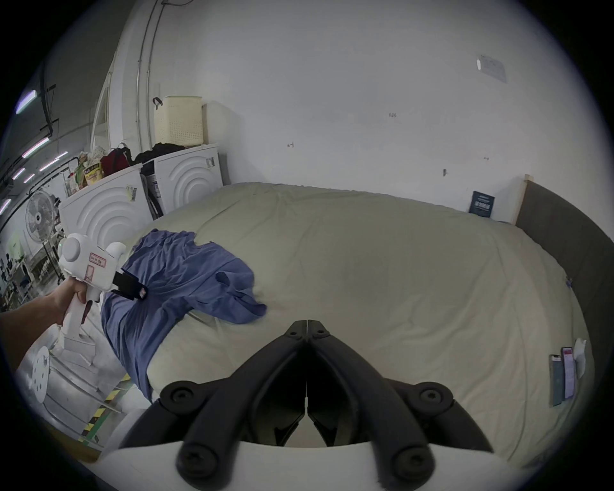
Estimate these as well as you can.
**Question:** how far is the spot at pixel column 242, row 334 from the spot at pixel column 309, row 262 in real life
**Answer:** about 225 millimeters

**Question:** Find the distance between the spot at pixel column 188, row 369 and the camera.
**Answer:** about 205 millimeters

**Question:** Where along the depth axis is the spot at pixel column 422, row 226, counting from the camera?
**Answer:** about 583 millimeters

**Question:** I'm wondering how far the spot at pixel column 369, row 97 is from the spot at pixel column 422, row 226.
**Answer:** about 791 millimeters

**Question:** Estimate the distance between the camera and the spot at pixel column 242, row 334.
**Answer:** about 272 millimeters

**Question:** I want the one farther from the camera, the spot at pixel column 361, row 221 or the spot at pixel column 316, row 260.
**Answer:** the spot at pixel column 361, row 221

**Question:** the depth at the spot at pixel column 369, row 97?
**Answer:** about 763 millimeters

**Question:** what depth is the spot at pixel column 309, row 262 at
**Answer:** about 430 millimeters

